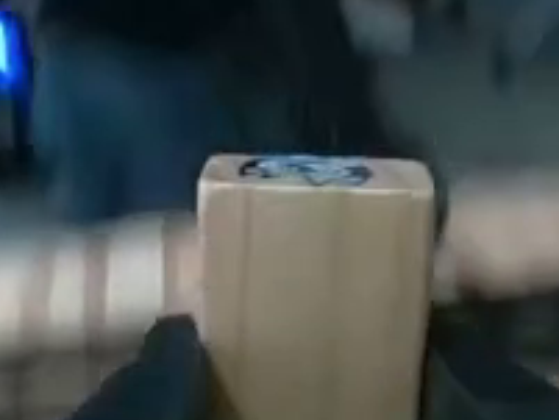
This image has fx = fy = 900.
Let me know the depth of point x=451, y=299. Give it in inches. 25.3
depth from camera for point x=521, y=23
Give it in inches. 107.7
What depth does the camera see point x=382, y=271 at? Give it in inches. 3.8
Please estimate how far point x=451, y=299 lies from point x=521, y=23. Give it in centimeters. 226.3
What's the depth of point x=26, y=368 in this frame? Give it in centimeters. 62.1
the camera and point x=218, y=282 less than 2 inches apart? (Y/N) N
